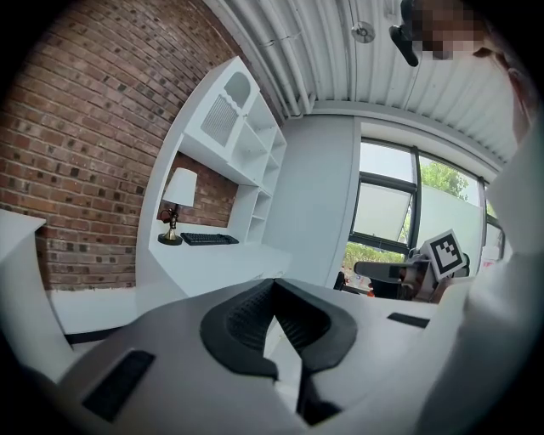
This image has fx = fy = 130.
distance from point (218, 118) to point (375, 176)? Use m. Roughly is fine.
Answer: Approximately 1.88 meters.
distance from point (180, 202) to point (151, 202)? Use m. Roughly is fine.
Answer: Approximately 0.13 meters.
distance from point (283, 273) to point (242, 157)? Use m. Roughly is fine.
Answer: Approximately 1.07 meters.
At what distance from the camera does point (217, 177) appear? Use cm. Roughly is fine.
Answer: Approximately 101 centimeters.
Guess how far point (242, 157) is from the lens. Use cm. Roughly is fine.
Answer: Approximately 110 centimeters.
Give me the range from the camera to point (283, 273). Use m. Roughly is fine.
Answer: Approximately 0.97 meters.
